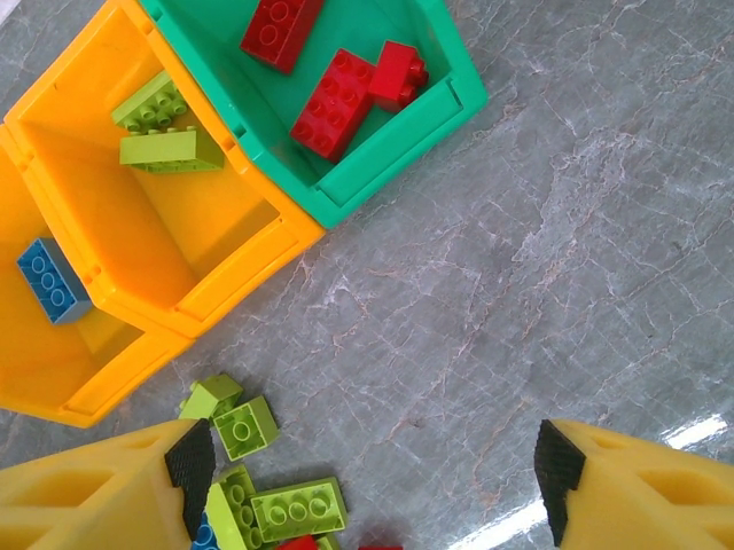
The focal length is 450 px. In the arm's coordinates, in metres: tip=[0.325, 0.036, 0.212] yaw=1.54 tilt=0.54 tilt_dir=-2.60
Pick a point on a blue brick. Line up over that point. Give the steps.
Blue brick: at (57, 287)
Spot straight below the gripper: (471, 325)
Gap right in the picture: about -0.313 m
Gap up in the picture: about 0.022 m
Picture right, in the arm's axes = (cos(yaw), sin(yaw)) = (cos(1.54), sin(1.54)) = (0.031, 1.000)
Picture up, in the arm's axes = (-sin(yaw), cos(yaw)) = (-1.000, 0.031)
Move = gap right * picture right + gap up * picture up = -0.313 * (0.031, 1.000) + 0.022 * (-1.000, 0.031) = (-0.032, -0.312) m
Target = tip + move = (0.325, 0.036) + (-0.032, -0.312) = (0.293, -0.276) m
Distance to move = sqrt((-0.032)^2 + (-0.312)^2) = 0.314 m
Lined up before moving (within 0.02 m)? 0.314 >= 0.02, so no
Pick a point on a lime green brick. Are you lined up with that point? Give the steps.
Lime green brick: at (306, 509)
Spot straight below the gripper: (471, 325)
Gap right in the picture: about -0.107 m
Gap up in the picture: about -0.127 m
Picture right, in the arm's axes = (cos(yaw), sin(yaw)) = (cos(1.54), sin(1.54)) = (0.031, 1.000)
Picture up, in the arm's axes = (-sin(yaw), cos(yaw)) = (-1.000, 0.031)
Move = gap right * picture right + gap up * picture up = -0.107 * (0.031, 1.000) + (-0.127) * (-1.000, 0.031) = (0.124, -0.111) m
Target = tip + move = (0.325, 0.036) + (0.124, -0.111) = (0.449, -0.075) m
Distance to move = sqrt(0.124^2 + (-0.111)^2) = 0.166 m
Lined up (within 0.02 m)? 0.166 >= 0.02, so no
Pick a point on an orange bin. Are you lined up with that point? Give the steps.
Orange bin: at (166, 251)
Spot straight below the gripper: (471, 325)
Gap right in the picture: about -0.212 m
Gap up in the picture: about 0.049 m
Picture right, in the arm's axes = (cos(yaw), sin(yaw)) = (cos(1.54), sin(1.54)) = (0.031, 1.000)
Picture up, in the arm's axes = (-sin(yaw), cos(yaw)) = (-1.000, 0.031)
Move = gap right * picture right + gap up * picture up = -0.212 * (0.031, 1.000) + 0.049 * (-1.000, 0.031) = (-0.056, -0.210) m
Target = tip + move = (0.325, 0.036) + (-0.056, -0.210) = (0.269, -0.174) m
Distance to move = sqrt((-0.056)^2 + (-0.210)^2) = 0.217 m
Lined up (within 0.02 m)? 0.217 >= 0.02, so no
